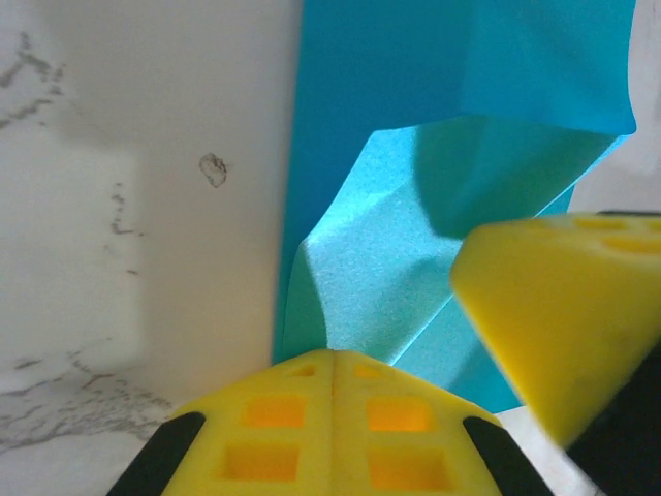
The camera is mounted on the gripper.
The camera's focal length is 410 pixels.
In the actual world, the point at x=611, y=439 is how far from the point at x=405, y=257?
A. 10.1 cm B. 4.8 cm C. 21.1 cm
=> B
Guess how far the point at x=631, y=273 is from the lens.
A. 2.8 cm B. 6.0 cm
=> B
How far does the camera sit from the point at x=133, y=342?
A. 11.7 cm B. 3.8 cm C. 2.1 cm D. 6.6 cm
=> D
Is the camera closer to the point at x=405, y=257 than to the point at x=611, y=439?
A. No B. Yes
=> A
Tell me if the point at x=215, y=206 is beyond 15 cm from the camera.
A. No B. Yes
=> A
depth of the point at x=440, y=26
A. 7.4 cm B. 3.6 cm C. 1.7 cm D. 15.4 cm
=> A
